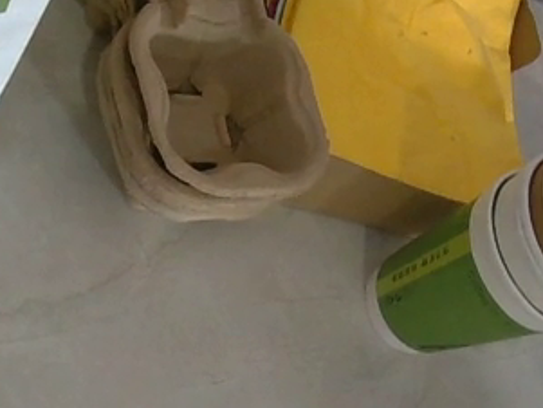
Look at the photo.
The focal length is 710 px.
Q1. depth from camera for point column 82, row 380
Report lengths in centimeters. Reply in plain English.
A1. The range from the camera to point column 82, row 380 is 32.7 cm.

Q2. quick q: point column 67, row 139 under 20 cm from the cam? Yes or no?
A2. No

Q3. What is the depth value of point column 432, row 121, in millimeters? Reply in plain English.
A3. Point column 432, row 121 is at a depth of 496 mm.

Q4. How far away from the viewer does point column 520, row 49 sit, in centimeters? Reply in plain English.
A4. From where the picture was taken, point column 520, row 49 is about 57.4 cm away.

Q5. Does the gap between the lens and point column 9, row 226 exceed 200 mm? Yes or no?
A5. Yes

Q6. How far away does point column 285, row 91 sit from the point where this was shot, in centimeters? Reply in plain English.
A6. In this image, the depth of point column 285, row 91 is roughly 38.2 cm.

